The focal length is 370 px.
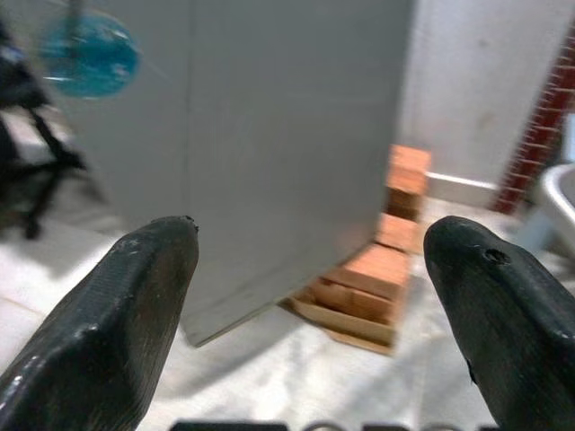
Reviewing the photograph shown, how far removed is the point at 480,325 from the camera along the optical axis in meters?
0.076

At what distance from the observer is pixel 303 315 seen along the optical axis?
87.6 cm

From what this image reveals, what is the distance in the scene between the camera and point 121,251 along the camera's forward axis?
0.072 meters

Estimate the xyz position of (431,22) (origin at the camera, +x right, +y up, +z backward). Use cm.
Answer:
(33.5, 45.7, -84.9)

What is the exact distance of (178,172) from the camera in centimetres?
38.9

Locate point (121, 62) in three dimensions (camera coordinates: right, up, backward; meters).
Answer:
(-0.138, 0.128, -0.298)

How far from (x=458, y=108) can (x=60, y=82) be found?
922 mm

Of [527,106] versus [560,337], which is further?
[527,106]

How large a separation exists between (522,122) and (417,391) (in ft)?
2.294

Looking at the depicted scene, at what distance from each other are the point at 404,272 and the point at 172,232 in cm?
75.1

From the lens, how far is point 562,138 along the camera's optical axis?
884mm

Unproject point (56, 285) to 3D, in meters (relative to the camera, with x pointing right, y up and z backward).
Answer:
(-0.650, -0.190, -1.012)

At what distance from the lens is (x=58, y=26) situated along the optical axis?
0.260 m

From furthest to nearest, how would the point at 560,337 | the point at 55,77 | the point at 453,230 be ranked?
1. the point at 55,77
2. the point at 453,230
3. the point at 560,337

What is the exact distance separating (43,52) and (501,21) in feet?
3.017

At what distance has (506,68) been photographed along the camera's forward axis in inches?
33.73

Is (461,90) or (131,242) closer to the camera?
(131,242)

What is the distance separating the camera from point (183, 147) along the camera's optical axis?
1.241ft

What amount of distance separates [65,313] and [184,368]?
858 mm

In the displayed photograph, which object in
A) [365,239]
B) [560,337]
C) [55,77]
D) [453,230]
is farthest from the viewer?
[365,239]

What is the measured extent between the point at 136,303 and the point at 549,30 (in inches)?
41.30

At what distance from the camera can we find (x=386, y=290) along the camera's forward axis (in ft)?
2.534

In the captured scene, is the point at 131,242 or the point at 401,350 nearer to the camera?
the point at 131,242
